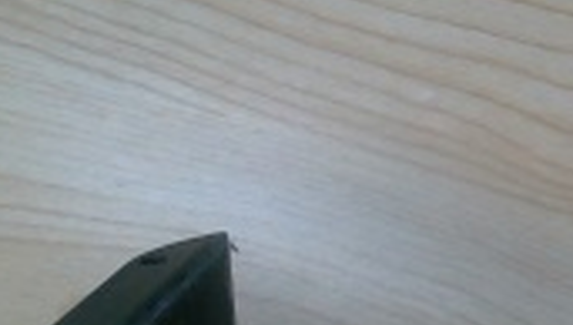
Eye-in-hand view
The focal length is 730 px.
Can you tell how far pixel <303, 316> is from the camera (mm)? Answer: Looks like 119 millimetres.
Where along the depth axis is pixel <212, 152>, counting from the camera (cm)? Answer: Its depth is about 14.0 centimetres.
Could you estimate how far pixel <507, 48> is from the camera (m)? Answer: Looks like 0.145 metres.
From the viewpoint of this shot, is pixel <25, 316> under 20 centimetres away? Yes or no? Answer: Yes
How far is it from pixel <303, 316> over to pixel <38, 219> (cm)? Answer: I'd say 5.0 centimetres.
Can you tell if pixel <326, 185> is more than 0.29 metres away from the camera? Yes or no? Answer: No
